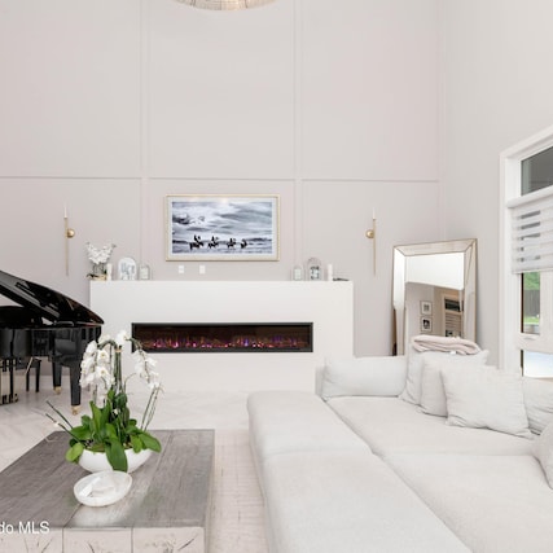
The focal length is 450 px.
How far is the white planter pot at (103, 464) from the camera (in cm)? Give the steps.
Opposite edges: (78, 459), (148, 459)
Physical size ~ 30.6 cm
Size in pixels = 148 - 78 = 70 px
Depth = focal length * physical size / size in pixels = 450 * 30.6 / 70 = 196.7 cm
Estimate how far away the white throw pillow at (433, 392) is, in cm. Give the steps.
Opposite edges: (434, 360), (434, 415)
Physical size ~ 36.6 cm
Size in pixels = 415 - 360 = 55 px
Depth = focal length * physical size / size in pixels = 450 * 36.6 / 55 = 299.5 cm
